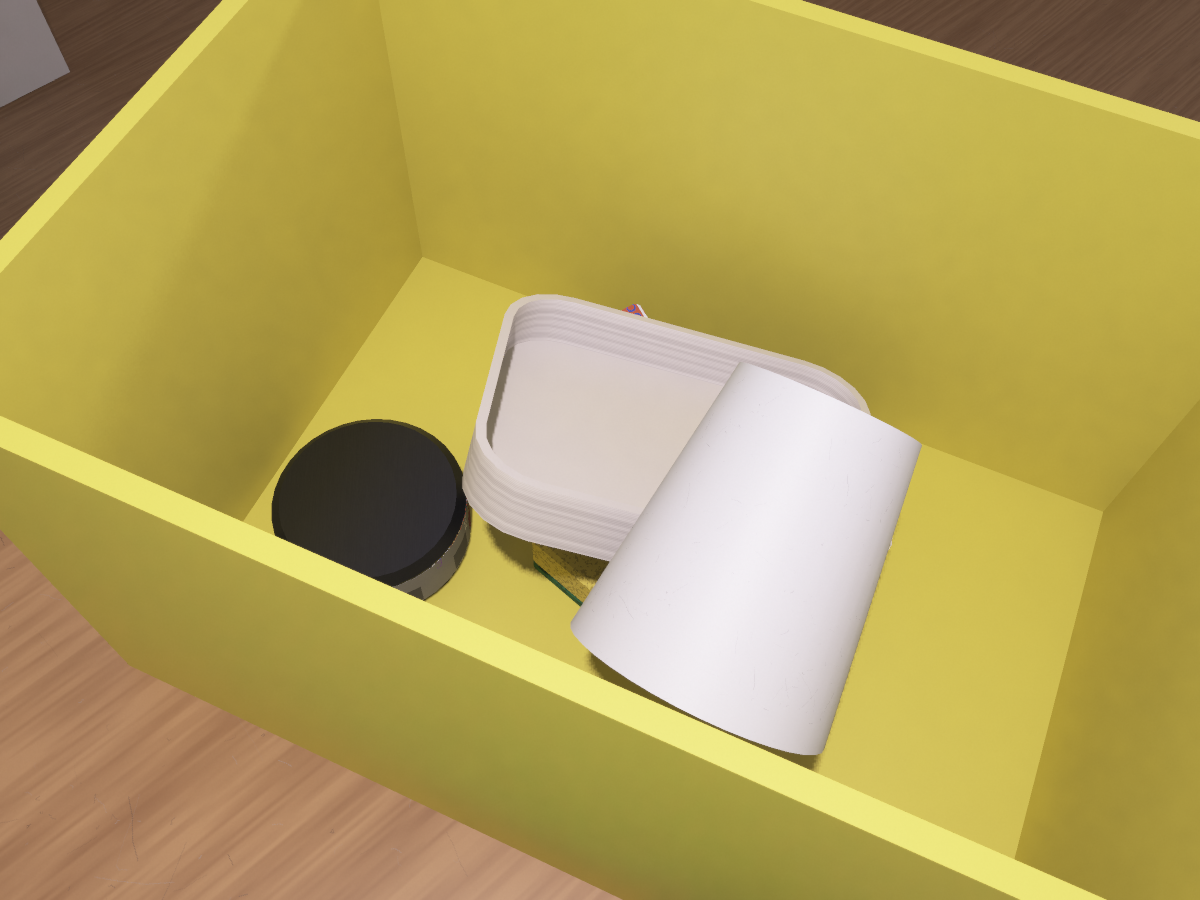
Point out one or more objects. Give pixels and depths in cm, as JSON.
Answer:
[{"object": "can", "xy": [377, 504], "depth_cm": 50.7}]

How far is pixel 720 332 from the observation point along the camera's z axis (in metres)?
0.56

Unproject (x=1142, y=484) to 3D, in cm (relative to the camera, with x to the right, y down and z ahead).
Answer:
(23.3, 1.5, 50.2)

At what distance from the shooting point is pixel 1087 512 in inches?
21.74

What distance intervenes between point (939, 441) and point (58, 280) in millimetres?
390

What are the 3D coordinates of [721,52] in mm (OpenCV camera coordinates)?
(45, -146, 428)

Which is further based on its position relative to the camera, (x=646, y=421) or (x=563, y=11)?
(x=646, y=421)

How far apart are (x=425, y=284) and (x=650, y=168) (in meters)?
0.17

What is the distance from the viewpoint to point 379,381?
0.58 meters

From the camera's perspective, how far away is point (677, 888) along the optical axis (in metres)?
0.40

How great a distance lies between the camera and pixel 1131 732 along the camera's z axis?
1.289ft

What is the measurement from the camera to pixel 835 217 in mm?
471

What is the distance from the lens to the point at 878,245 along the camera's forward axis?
18.64 inches

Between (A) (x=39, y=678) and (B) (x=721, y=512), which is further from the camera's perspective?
(A) (x=39, y=678)

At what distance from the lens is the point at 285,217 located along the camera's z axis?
475mm

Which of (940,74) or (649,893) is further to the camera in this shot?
(649,893)

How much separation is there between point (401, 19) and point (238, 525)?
0.27 metres

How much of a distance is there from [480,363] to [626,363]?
0.11 m
